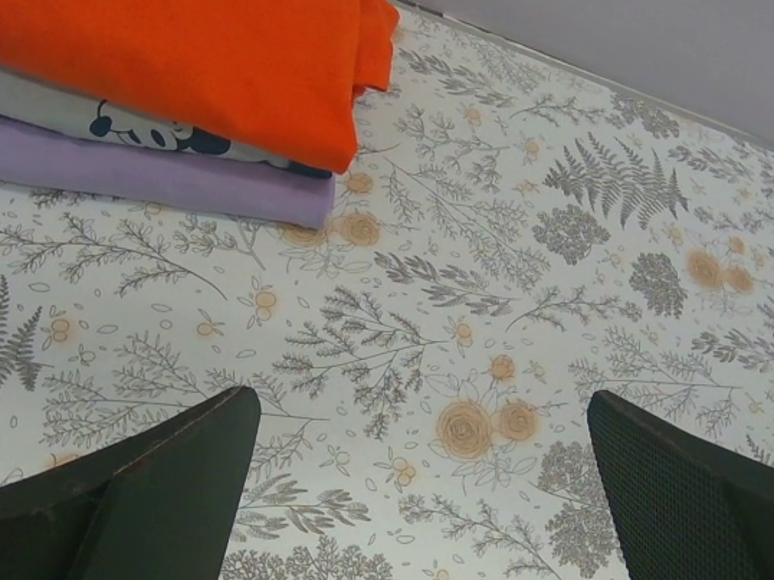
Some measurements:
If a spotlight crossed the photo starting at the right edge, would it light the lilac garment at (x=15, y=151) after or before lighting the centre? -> after
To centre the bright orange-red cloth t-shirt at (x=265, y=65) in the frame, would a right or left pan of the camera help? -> left
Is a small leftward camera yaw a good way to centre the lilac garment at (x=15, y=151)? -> yes
